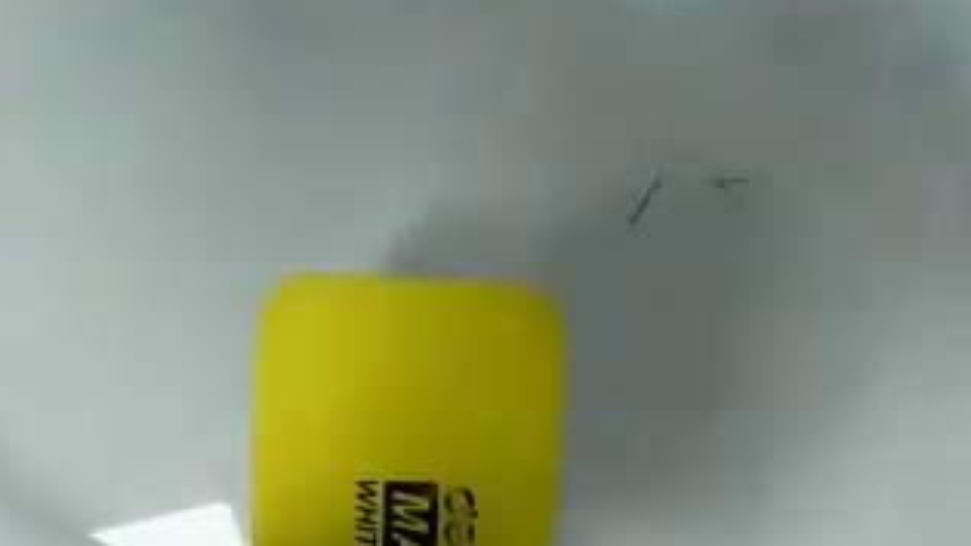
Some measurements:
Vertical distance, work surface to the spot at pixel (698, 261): 0 mm
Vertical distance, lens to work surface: 170 mm
